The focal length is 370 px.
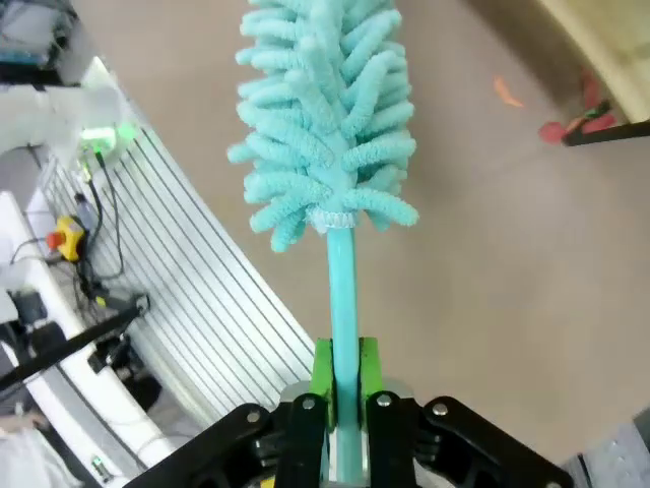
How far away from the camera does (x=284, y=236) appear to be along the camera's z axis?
13.2cm

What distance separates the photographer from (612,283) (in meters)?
0.342

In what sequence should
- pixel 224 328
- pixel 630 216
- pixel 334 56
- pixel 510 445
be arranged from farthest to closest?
pixel 224 328 → pixel 630 216 → pixel 334 56 → pixel 510 445

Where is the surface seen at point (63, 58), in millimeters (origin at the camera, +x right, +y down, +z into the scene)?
(-1510, -1128, 1526)

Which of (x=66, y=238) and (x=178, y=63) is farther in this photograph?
(x=66, y=238)

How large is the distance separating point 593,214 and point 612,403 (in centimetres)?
27.3

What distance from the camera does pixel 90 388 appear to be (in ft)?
2.421

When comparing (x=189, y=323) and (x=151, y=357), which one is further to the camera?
(x=151, y=357)

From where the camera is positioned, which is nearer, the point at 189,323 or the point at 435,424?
the point at 435,424

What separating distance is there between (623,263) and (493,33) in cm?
30.8

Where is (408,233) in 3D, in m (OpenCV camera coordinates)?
(0.097, -0.022, 0.407)

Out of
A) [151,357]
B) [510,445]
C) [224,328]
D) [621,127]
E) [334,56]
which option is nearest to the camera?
[510,445]

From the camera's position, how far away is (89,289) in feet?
2.496

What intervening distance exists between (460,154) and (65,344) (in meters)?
0.593

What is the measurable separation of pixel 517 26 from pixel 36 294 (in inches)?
42.74

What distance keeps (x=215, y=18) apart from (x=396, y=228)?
36.4 centimetres

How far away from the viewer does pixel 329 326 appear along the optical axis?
462mm

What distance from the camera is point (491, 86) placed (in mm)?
341

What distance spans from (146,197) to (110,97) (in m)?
0.232

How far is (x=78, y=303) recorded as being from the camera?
76.3cm

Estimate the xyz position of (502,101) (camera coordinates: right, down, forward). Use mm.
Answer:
(194, -164, 341)

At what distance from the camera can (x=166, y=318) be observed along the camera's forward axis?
0.727 meters

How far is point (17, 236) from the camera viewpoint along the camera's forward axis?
2.301 feet
